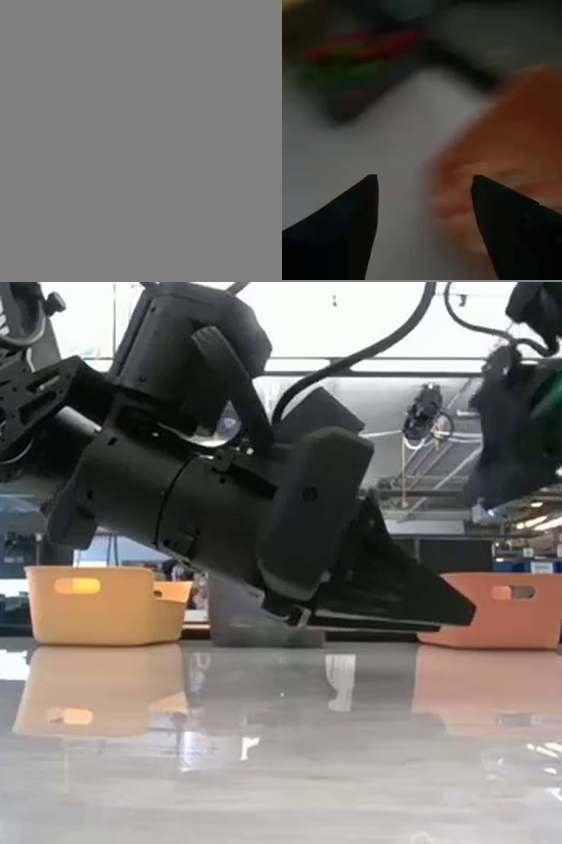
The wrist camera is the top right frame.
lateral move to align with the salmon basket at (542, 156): 15.0 centimetres right.
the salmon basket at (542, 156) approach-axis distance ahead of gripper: 17.1 centimetres.
